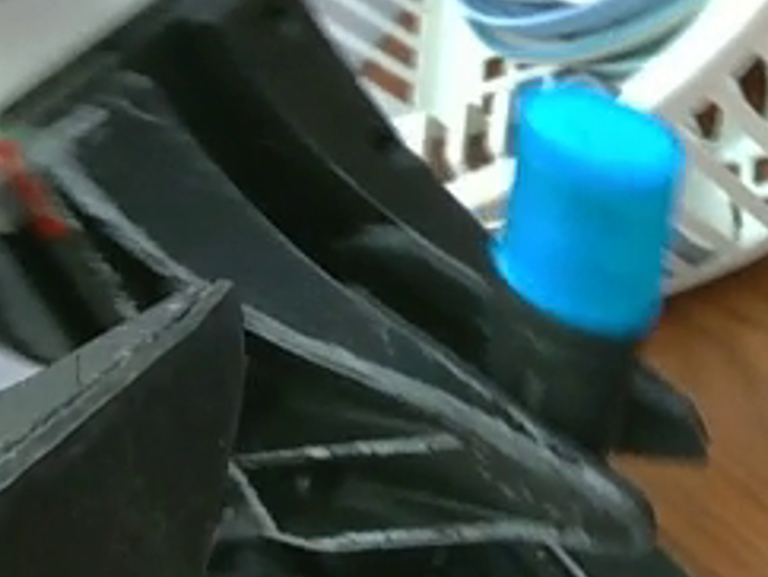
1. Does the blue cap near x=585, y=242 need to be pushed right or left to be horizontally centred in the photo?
Left.
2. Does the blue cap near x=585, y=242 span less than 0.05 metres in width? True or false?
True.
